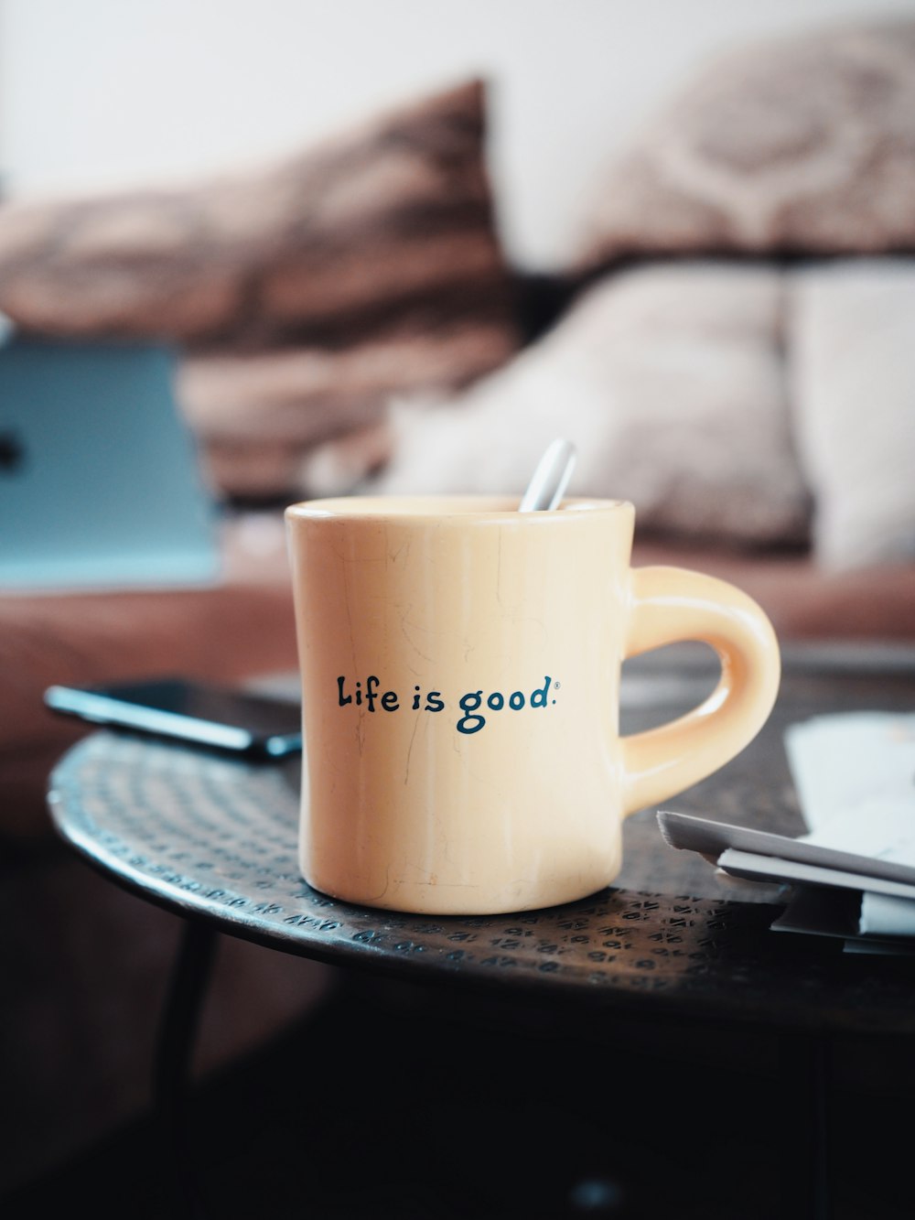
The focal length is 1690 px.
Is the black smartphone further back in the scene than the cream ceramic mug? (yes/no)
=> Yes
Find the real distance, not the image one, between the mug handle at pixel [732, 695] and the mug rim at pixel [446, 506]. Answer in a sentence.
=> The direct distance between the mug handle at pixel [732, 695] and the mug rim at pixel [446, 506] works out to 10.0 cm.
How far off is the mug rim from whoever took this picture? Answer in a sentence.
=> From where the picture was taken, the mug rim is about 49.2 cm away.
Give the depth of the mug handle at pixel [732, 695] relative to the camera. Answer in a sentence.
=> From where the picture was taken, the mug handle at pixel [732, 695] is about 45.6 cm away.
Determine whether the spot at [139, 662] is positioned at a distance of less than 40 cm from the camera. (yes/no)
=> No
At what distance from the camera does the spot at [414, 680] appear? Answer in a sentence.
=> From where the picture was taken, the spot at [414, 680] is about 42.4 cm away.
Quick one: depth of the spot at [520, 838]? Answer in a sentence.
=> In camera coordinates, the spot at [520, 838] has a depth of 42.4 cm.
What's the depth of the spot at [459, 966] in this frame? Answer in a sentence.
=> From where the picture was taken, the spot at [459, 966] is about 39.2 cm away.
